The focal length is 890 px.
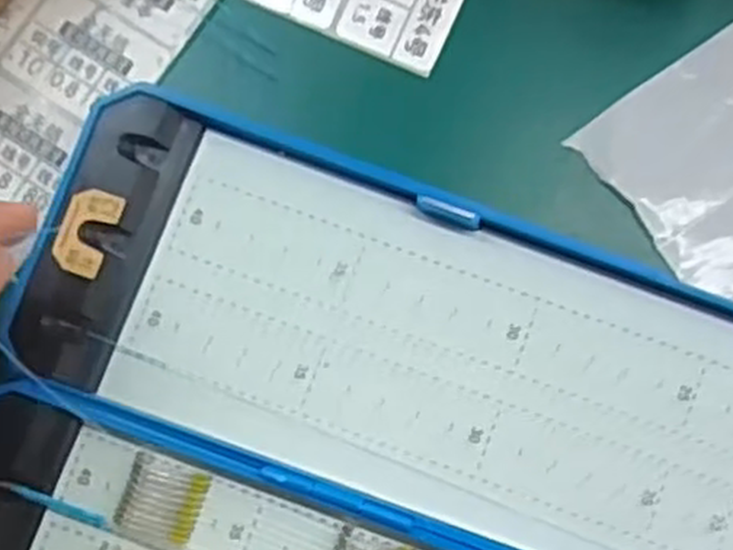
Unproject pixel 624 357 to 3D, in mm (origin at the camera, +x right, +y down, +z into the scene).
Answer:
(72, 23, 240)

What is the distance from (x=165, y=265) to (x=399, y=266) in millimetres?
65

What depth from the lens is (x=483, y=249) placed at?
25.1 cm

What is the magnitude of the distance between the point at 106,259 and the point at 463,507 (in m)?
0.118

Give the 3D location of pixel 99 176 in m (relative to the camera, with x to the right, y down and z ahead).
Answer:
(-0.071, -0.025, 0.264)

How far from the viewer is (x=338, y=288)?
255 millimetres

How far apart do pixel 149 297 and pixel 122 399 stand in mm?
29

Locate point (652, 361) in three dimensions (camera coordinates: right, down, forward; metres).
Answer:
(0.079, 0.024, 0.239)

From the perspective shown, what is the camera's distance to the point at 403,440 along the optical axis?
0.798ft

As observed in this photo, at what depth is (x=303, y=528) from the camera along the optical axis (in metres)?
0.240

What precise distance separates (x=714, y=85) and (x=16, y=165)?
0.661ft

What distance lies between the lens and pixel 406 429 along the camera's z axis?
244mm

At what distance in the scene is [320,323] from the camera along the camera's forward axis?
253mm

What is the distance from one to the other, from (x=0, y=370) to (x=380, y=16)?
0.474 feet

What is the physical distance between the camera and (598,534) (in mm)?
231

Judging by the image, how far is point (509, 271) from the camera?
0.819 feet

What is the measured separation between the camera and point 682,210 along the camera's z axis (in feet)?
0.823
